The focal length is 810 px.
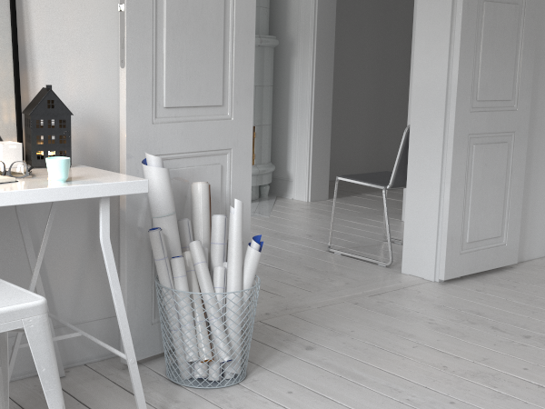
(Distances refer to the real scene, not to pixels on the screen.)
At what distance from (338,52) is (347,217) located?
2.38 meters

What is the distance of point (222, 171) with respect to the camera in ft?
10.3

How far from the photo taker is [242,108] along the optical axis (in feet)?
10.4

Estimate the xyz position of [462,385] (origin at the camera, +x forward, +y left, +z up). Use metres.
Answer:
(2.88, -0.66, -0.64)

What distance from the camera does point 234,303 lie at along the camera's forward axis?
2.69 m

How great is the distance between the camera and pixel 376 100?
8.32 m

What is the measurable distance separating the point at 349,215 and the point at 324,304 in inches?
94.9

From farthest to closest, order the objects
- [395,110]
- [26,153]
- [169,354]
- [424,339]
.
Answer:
[395,110] > [424,339] > [169,354] > [26,153]

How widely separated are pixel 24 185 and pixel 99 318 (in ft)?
3.40

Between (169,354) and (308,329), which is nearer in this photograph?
(169,354)

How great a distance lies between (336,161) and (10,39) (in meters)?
5.74

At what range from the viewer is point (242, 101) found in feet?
10.4

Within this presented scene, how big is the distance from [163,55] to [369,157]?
5.71 meters

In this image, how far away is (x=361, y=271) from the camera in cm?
446

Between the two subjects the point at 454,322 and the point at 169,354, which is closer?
the point at 169,354

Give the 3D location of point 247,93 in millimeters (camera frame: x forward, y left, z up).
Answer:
(3191, 100, 440)

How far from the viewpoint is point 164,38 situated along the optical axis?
2819 mm

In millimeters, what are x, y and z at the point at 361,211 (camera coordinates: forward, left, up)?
(6372, -695, -53)

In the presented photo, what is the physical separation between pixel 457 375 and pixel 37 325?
5.51ft

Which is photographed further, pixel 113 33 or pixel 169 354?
pixel 169 354

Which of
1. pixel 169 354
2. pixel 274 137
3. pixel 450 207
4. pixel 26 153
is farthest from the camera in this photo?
pixel 274 137

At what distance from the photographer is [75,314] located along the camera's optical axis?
2.88 m

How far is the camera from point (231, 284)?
284 centimetres
